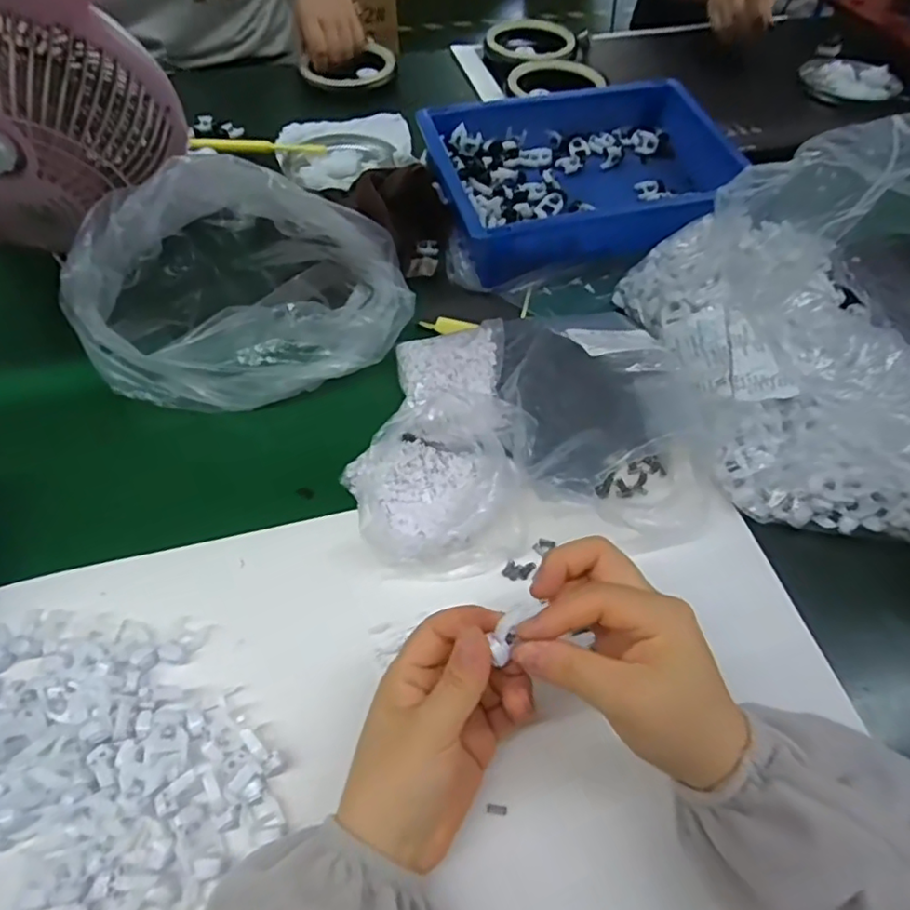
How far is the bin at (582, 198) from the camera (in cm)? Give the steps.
Edge pixels: (454, 217), (746, 158)
Physical size ≈ 30.9 cm
Apparent size = sqrt((746 - 454)^2 + (217 - 158)^2) = 298 px
Focal length ≈ 600 px
Depth = focal length * physical size / apparent size = 600 * 30.9 / 298 = 62.2 cm
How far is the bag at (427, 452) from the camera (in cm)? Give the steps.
Edge pixels: (433, 336), (433, 575)
Physical size ≈ 17.7 cm
Apparent size = 575 - 336 = 239 px
Depth = focal length * physical size / apparent size = 600 * 17.7 / 239 = 44.4 cm
